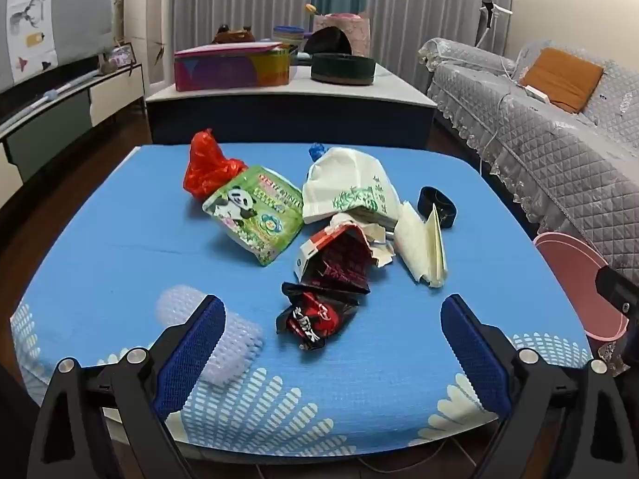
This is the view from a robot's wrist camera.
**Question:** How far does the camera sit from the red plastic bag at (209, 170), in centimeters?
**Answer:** approximately 31.9cm

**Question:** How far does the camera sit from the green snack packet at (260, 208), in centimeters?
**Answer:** approximately 30.8cm

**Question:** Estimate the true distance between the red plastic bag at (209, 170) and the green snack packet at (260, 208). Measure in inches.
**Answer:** approximately 3.4in

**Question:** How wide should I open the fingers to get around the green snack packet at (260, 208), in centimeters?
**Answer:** approximately 9.8cm

